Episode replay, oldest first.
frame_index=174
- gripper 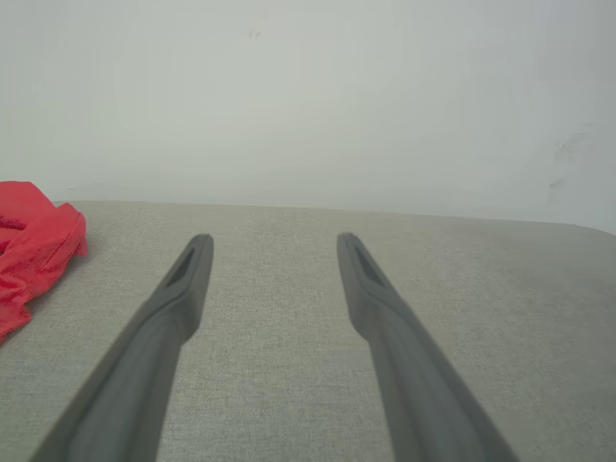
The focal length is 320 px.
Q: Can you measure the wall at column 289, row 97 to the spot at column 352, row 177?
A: 216 mm
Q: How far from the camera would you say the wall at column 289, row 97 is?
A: 595 mm
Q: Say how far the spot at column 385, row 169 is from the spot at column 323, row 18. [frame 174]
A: 320 mm
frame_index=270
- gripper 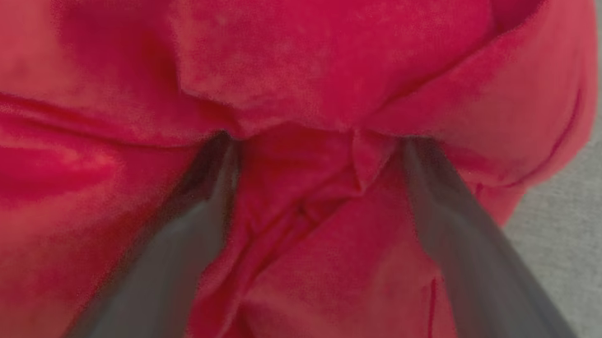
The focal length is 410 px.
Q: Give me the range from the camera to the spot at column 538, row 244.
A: 113 mm
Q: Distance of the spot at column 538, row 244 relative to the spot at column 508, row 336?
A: 63 mm
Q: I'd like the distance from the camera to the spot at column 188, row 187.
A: 87 mm
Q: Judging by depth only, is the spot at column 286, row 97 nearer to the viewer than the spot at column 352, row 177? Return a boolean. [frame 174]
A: true
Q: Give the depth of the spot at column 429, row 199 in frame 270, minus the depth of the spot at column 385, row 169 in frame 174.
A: -615 mm
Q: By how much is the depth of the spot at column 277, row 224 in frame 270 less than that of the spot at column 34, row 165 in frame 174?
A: 477 mm
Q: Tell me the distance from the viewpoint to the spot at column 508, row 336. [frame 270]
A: 61 mm
